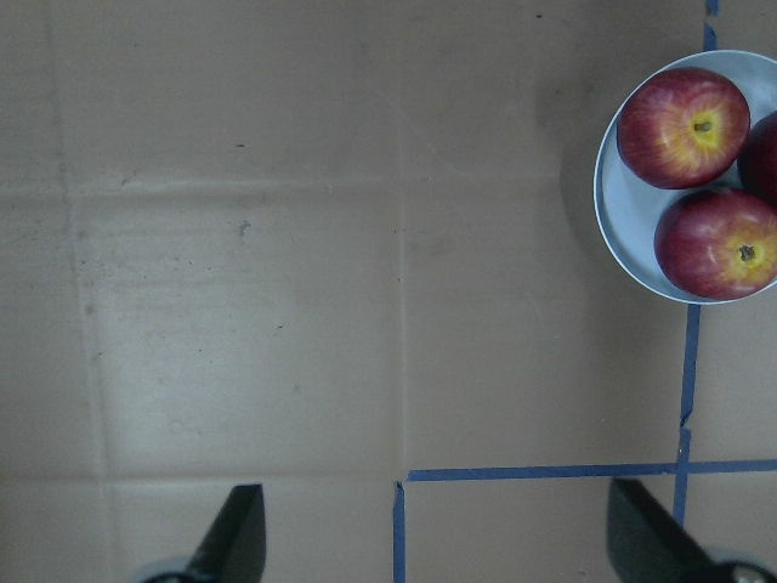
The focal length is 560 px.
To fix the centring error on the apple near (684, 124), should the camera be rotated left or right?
Right.
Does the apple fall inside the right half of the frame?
Yes.
